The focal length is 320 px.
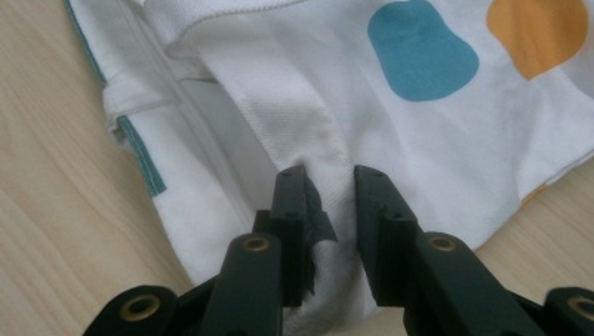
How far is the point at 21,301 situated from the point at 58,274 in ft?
0.045

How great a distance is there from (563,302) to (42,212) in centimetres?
17.6

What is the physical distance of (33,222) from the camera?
0.443 ft

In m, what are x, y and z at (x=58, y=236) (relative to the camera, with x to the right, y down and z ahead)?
(-0.100, 0.029, 0.135)

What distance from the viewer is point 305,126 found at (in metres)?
0.114

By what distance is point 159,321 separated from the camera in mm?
53

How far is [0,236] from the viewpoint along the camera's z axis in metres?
0.130

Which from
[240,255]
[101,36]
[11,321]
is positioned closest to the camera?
[240,255]

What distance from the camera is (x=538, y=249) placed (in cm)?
18.8

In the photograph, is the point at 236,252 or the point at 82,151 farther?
the point at 82,151

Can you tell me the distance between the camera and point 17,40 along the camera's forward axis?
0.173m

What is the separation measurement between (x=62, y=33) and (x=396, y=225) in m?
0.209

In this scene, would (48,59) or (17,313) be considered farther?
(48,59)

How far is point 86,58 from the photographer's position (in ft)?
0.585

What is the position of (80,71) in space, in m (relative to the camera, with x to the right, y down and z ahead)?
(-0.117, -0.052, 0.174)

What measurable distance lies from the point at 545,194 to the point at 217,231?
0.695ft

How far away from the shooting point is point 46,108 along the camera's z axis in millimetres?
160

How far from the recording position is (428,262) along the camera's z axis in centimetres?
6.4

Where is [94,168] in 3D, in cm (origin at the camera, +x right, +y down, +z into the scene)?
(-9.6, 0.0, 15.1)

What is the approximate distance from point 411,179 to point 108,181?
15.1 cm

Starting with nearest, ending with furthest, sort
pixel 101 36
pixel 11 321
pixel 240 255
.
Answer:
pixel 240 255
pixel 11 321
pixel 101 36

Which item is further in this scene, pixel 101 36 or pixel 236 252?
pixel 101 36

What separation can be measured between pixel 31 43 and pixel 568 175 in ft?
1.127
